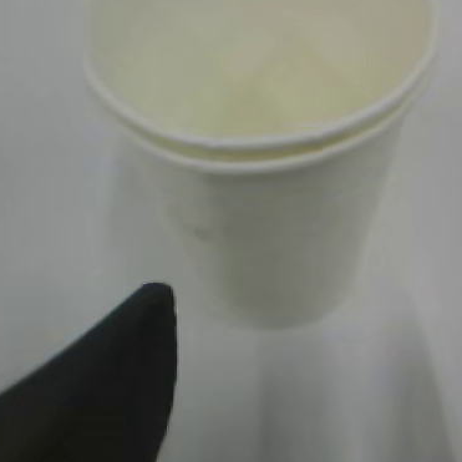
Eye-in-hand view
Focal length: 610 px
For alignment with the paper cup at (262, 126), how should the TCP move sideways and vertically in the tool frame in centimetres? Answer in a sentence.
In the wrist camera view, aligning the jaws with the paper cup at (262, 126) takes a move of 2.0 centimetres to the left and 2.0 centimetres up.

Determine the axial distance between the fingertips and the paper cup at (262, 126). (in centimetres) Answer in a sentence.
Along the gripper's pointing direction, the paper cup at (262, 126) lies ahead of the fingertips by 6.8 centimetres.

